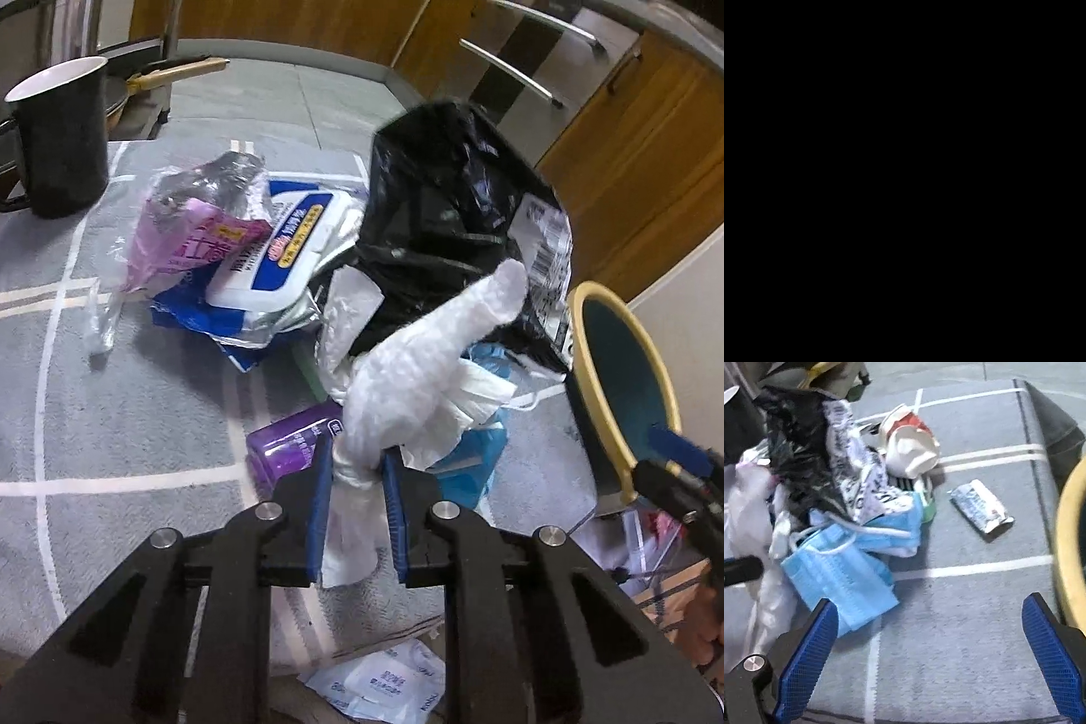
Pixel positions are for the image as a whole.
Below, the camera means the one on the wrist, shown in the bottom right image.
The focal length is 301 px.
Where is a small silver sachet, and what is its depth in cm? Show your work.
Pixel: (979, 509)
Edges: (967, 518), (994, 495)
Span in pixels = sqrt((994 - 967)^2 + (518 - 495)^2) = 35 px
Real span ≈ 3.0 cm
Distance from the camera = focal length * real span / span in pixels = 301 * 3.0 / 35 = 25.8 cm
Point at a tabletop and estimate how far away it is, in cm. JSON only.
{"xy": [960, 660], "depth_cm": 18.3}
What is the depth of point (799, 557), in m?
0.178
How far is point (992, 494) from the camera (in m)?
0.253
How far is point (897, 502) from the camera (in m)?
0.204
